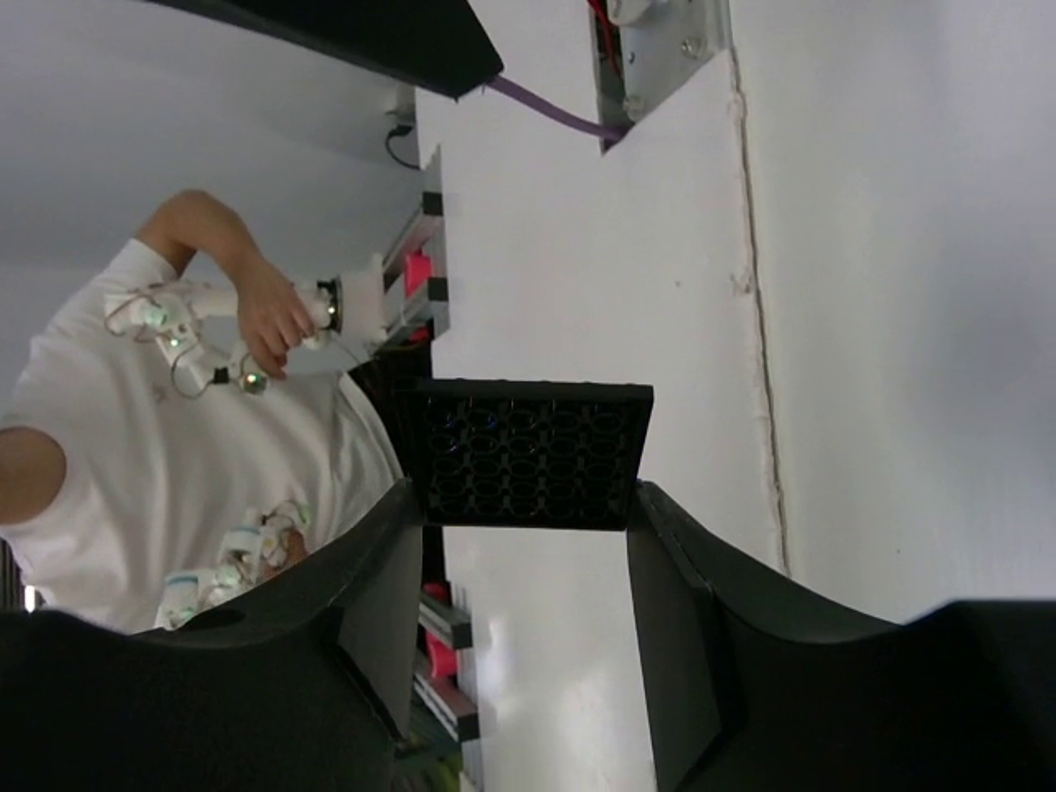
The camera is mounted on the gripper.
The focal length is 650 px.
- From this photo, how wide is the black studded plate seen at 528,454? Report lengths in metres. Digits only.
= 0.048
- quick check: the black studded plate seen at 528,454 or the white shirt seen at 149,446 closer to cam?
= black studded plate
